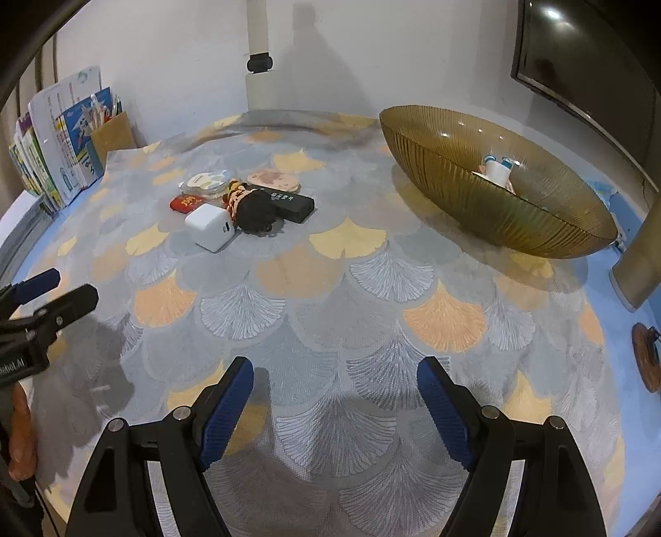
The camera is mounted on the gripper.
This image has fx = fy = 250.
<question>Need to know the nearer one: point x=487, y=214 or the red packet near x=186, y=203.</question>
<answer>point x=487, y=214</answer>
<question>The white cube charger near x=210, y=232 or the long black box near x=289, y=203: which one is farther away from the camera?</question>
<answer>long black box</answer>
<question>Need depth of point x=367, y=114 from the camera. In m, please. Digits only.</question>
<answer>0.342</answer>
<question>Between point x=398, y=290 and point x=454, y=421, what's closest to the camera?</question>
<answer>point x=454, y=421</answer>
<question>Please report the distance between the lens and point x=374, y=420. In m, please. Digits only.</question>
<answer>0.109</answer>
